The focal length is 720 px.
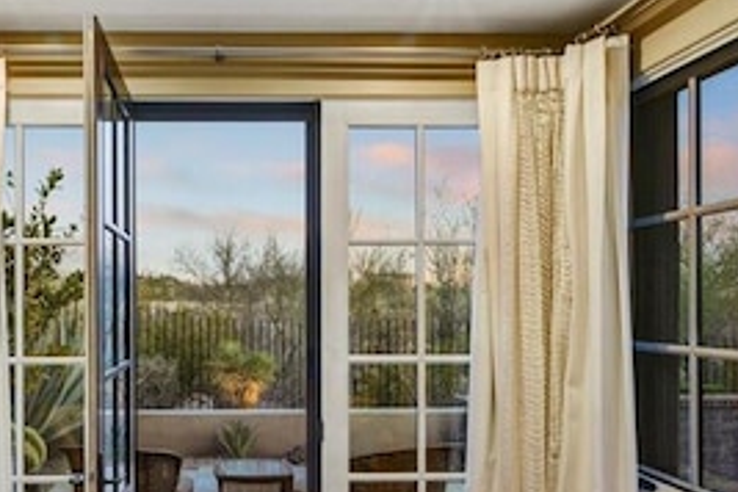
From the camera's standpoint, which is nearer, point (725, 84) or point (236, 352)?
point (725, 84)

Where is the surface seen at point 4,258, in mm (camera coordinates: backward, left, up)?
(-2704, 1485, -48)

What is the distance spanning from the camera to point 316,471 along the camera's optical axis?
304cm

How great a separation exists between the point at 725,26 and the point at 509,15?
2.49 feet

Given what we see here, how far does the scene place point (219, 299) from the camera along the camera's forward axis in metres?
3.37

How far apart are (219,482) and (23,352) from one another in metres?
1.11

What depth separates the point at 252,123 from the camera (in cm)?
320

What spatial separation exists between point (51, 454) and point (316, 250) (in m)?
1.43

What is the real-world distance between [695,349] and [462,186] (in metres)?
1.08

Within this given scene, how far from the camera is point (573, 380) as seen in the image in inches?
113

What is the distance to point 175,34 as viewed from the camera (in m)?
2.92

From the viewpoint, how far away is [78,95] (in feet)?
9.48

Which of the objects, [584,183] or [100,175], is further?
[584,183]

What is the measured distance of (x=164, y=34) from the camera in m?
2.92

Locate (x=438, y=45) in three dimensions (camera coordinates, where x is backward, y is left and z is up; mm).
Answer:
(-3181, -244, 818)

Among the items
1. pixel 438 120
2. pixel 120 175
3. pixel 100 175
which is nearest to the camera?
pixel 100 175

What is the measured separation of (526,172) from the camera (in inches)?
119

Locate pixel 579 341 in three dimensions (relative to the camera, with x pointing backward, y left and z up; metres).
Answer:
(-2.87, -0.75, -0.37)

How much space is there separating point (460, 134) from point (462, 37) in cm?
39

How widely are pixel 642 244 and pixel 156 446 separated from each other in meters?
2.27

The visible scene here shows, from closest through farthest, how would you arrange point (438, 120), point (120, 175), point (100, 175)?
point (100, 175), point (120, 175), point (438, 120)

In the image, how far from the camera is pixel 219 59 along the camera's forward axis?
3.00 meters

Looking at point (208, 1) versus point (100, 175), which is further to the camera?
point (208, 1)
